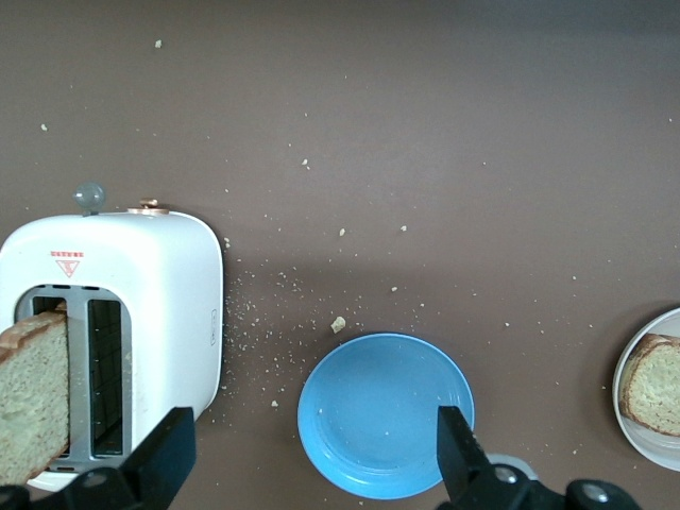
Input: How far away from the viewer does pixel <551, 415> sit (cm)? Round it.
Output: 48 centimeters
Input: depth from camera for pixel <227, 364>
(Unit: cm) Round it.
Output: 48 centimeters
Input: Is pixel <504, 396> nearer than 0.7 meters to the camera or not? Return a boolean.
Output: True
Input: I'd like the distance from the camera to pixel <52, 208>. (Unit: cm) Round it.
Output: 45 centimeters
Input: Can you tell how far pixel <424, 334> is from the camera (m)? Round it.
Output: 0.47 meters
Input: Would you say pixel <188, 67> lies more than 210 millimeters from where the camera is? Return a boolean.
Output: True
